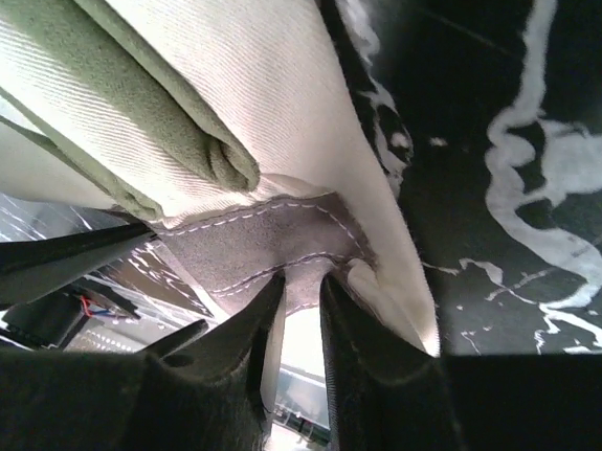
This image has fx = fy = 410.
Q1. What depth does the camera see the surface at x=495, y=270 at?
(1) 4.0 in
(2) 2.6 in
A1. (1)

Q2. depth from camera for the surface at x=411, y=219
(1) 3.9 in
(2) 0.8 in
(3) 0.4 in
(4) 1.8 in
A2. (1)

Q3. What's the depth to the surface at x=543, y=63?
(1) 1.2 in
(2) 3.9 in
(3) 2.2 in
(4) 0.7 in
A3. (3)

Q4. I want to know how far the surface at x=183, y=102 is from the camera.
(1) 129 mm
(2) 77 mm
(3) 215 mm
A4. (2)

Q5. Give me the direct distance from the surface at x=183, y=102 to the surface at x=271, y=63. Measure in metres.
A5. 0.020 m.

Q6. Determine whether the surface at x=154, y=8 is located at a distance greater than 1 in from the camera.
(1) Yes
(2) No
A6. (1)

